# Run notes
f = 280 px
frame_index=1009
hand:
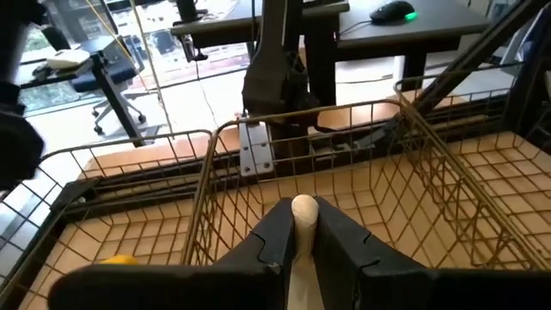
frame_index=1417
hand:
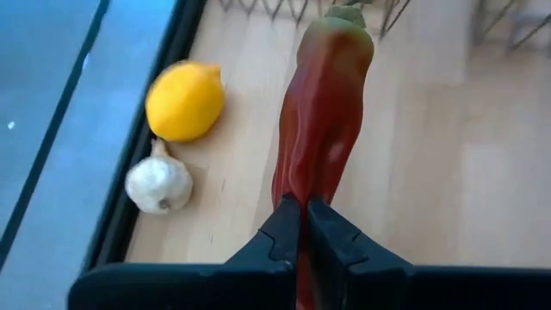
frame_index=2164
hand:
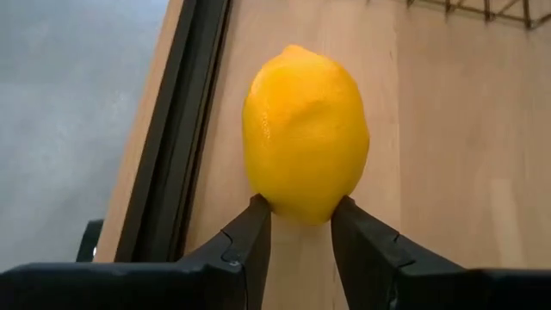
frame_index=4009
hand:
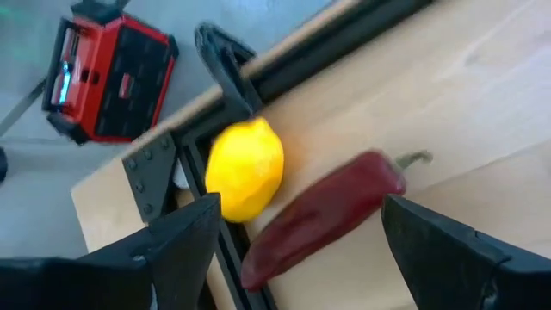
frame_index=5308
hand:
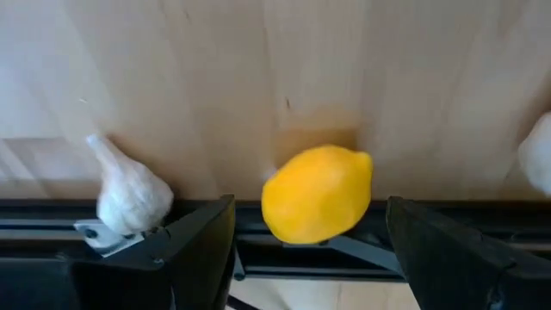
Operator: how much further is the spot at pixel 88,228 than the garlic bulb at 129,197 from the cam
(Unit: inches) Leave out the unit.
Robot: 1.4
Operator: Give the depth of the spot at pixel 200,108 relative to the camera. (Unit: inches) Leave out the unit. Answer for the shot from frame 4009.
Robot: 8.1
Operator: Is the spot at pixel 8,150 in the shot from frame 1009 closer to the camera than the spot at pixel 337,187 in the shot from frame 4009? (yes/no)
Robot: Yes.
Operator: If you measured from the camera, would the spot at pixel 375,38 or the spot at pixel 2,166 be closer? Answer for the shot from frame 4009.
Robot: spot at pixel 375,38
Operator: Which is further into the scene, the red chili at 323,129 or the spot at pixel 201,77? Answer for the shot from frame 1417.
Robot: spot at pixel 201,77
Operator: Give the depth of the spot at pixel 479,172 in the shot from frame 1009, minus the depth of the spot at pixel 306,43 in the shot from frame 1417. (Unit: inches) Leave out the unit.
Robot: 10.1
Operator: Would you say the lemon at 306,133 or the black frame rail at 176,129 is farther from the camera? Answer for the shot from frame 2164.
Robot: black frame rail
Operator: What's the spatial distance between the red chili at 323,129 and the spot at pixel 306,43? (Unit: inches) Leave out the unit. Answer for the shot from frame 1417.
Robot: 1.6
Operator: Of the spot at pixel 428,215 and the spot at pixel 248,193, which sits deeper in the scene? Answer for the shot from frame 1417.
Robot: spot at pixel 248,193
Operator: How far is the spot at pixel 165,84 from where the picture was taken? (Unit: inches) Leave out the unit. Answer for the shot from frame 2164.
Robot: 4.8
